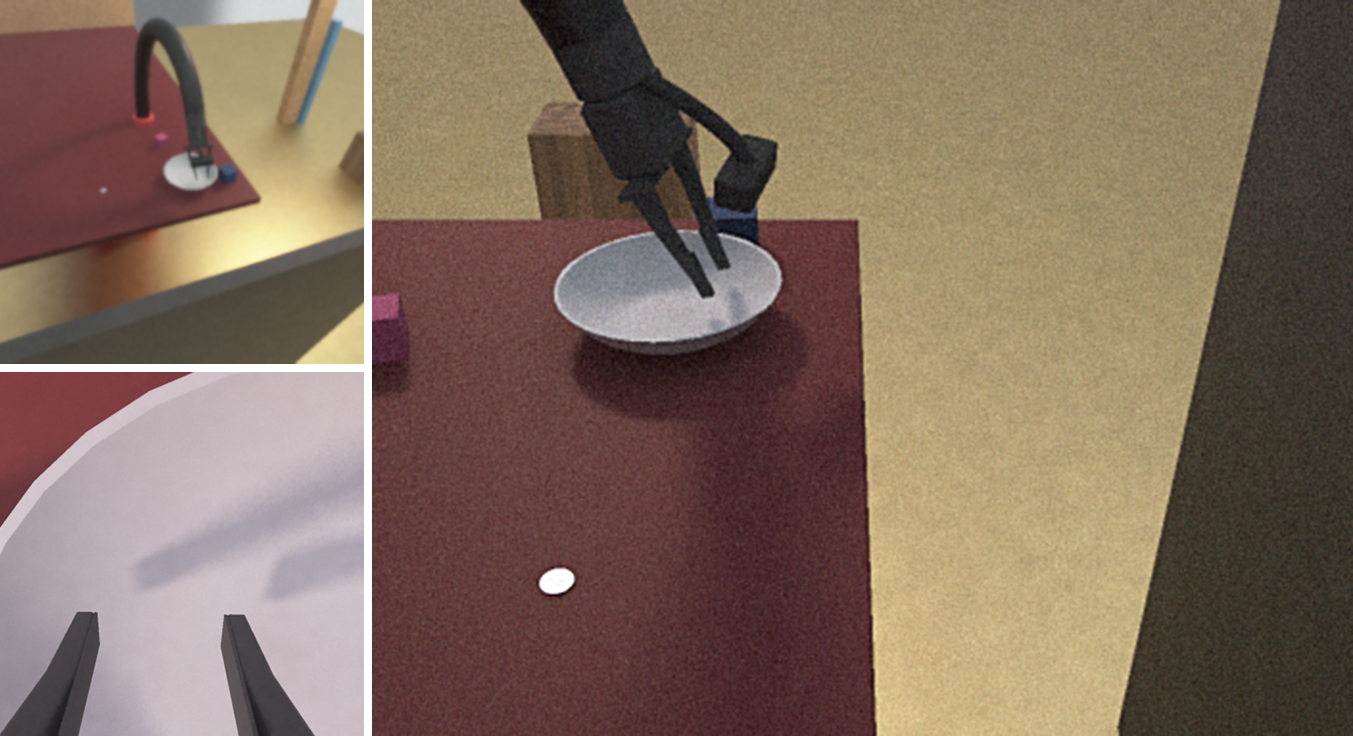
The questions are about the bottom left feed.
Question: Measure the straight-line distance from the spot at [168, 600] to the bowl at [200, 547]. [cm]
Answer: About 2.0 cm, straight-line.

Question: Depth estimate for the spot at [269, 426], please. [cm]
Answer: 8.2 cm from the camera.

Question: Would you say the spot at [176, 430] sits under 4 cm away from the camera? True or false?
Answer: False

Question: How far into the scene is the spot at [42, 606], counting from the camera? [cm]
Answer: That's 9.5 cm.

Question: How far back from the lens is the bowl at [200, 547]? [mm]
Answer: It's roughly 106 mm from the lens.

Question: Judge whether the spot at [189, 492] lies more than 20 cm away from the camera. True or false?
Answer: False

